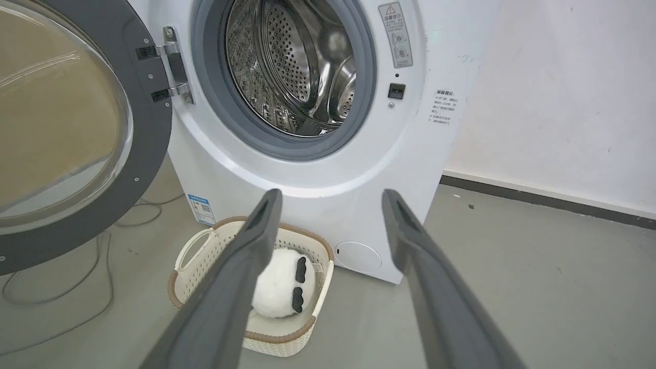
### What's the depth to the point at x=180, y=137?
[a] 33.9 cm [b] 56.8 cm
[b]

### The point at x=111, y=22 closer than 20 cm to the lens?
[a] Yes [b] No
[b]

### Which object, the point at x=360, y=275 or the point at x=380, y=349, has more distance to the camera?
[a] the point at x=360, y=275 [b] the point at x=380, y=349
[a]

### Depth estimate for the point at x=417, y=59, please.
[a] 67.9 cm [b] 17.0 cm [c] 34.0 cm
[c]

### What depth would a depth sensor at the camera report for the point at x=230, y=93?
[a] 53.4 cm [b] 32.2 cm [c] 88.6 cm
[a]

